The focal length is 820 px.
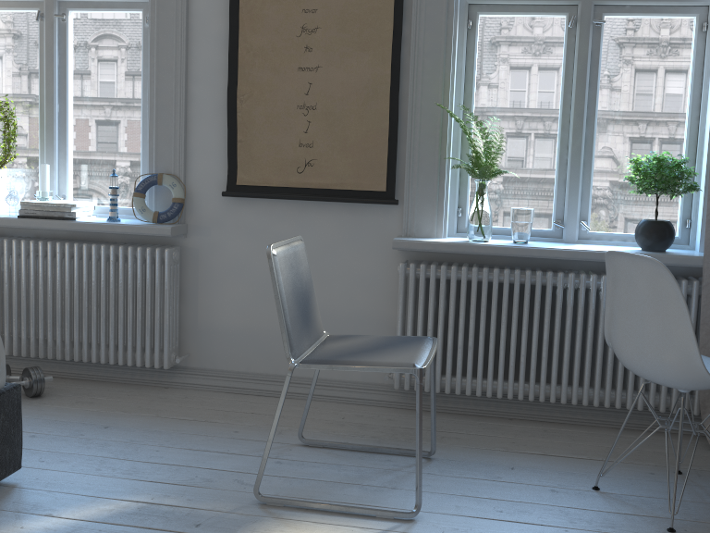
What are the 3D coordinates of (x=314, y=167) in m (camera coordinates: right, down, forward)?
(-0.17, -0.43, 3.56)

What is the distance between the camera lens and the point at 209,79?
11.9 feet

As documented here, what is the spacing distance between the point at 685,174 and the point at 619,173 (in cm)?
26

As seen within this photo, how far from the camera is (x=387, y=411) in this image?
354cm

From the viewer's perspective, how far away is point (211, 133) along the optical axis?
12.0 ft

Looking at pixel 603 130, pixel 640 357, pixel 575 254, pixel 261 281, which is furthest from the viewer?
pixel 261 281

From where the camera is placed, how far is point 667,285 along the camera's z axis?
2.40m

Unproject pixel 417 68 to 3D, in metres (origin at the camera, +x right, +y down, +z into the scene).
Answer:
(0.26, -0.83, 3.44)

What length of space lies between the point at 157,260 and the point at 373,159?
41.2 inches

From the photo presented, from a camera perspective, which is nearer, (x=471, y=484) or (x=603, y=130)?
(x=471, y=484)

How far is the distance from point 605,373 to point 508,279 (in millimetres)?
564

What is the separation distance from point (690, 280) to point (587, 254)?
0.44 metres

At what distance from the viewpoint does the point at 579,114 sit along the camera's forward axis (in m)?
3.43

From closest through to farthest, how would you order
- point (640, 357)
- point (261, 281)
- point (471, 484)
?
point (640, 357) → point (471, 484) → point (261, 281)

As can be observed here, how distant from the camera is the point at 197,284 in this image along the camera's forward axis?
12.3ft

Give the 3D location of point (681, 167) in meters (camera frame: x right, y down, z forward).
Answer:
(1.28, -0.39, 3.18)

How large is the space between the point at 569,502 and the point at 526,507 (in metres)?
0.16

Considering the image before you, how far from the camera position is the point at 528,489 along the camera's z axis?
8.98 feet

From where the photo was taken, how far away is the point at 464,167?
10.9 ft

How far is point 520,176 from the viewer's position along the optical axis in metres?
3.55

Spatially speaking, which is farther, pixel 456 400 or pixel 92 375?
pixel 92 375

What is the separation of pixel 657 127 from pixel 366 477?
190cm
